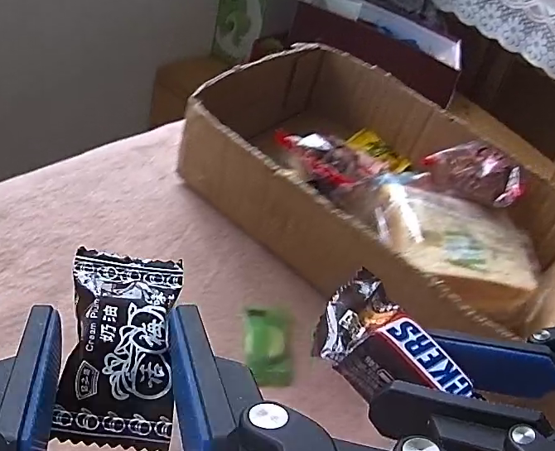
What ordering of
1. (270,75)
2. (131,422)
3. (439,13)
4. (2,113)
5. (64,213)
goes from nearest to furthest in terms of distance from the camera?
1. (131,422)
2. (64,213)
3. (270,75)
4. (2,113)
5. (439,13)

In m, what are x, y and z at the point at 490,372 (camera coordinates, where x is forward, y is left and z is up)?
(0.161, -0.077, -0.050)

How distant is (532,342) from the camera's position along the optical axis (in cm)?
15.9

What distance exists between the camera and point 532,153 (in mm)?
1129

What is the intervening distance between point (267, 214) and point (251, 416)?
20.9cm

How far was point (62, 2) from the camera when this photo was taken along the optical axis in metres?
0.67

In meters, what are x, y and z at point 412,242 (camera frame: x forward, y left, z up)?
(0.289, -0.079, -0.011)

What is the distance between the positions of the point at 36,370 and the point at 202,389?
0.107 ft

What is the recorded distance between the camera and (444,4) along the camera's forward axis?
1.16 m

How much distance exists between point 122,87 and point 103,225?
0.67 metres

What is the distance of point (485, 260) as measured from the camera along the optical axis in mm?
298

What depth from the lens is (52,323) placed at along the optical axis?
10.5 cm

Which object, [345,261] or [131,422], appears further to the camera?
[345,261]

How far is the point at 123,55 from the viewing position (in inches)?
32.80

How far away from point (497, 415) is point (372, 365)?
0.143 ft

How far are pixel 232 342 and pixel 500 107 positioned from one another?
147.8 centimetres

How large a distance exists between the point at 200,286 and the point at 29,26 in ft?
1.92

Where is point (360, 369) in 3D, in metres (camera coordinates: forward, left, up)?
(0.154, -0.028, -0.044)

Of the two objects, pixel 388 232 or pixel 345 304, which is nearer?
pixel 345 304

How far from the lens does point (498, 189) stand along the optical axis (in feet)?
1.06

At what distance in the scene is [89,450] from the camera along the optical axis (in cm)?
19.5

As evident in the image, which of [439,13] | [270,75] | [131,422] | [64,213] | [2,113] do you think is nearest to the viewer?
[131,422]
